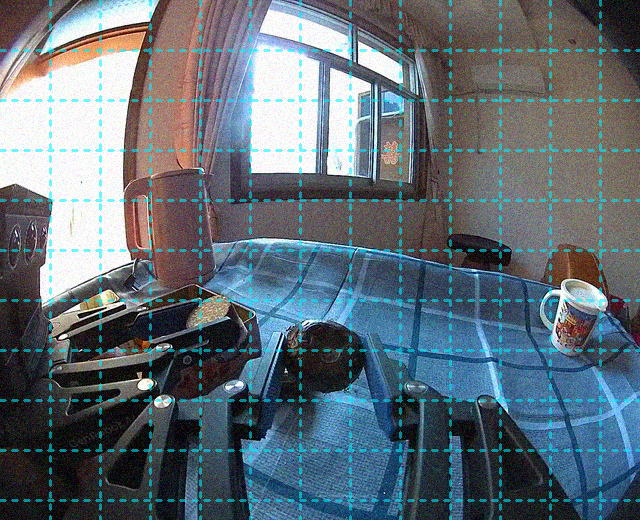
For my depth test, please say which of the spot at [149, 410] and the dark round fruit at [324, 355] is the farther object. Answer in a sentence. The dark round fruit at [324, 355] is deeper.
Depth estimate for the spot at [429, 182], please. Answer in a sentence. Its depth is about 211.5 cm.
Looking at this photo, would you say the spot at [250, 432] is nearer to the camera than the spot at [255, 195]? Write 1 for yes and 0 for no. 1
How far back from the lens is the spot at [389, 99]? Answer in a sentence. It's 169.4 cm away.
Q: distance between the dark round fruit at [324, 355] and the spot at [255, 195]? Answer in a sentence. My estimate is 124.2 cm.
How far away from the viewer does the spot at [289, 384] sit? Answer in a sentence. Its depth is about 20.7 cm.
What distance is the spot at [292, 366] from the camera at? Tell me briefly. Around 10.5 cm.
